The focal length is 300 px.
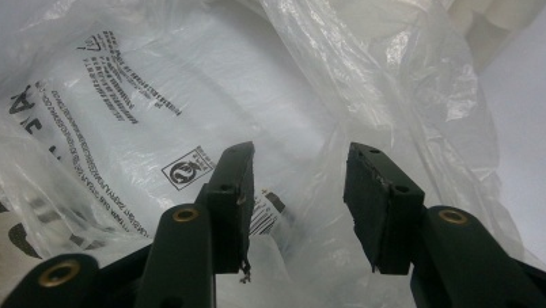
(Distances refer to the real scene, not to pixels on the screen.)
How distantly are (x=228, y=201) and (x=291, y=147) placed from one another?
95mm

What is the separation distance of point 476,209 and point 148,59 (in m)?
0.214

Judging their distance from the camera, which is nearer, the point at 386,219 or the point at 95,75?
the point at 386,219

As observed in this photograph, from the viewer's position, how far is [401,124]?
0.152 metres

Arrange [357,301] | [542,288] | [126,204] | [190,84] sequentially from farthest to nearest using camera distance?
[190,84], [126,204], [357,301], [542,288]

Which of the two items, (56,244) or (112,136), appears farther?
(112,136)

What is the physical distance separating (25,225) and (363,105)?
175 millimetres

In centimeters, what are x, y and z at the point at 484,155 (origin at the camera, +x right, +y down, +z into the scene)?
(11.1, 0.1, 15.4)

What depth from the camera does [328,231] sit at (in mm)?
127

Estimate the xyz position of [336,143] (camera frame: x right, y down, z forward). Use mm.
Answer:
(35, -6, 166)

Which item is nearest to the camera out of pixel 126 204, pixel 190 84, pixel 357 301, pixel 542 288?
pixel 542 288

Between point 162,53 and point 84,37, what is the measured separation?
0.061 m

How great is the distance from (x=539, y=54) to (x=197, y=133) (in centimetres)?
23.4

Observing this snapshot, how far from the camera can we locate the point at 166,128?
0.171 m

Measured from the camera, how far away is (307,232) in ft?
0.454

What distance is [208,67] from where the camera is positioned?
0.658ft

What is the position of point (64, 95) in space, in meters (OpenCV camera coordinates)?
(-0.133, -0.037, 0.187)

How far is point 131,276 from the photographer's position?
0.214 feet

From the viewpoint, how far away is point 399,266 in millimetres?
78

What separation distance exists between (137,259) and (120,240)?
0.203 ft

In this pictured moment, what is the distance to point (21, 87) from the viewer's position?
0.643 feet

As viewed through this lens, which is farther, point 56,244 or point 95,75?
point 95,75

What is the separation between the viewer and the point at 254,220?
5.20 inches
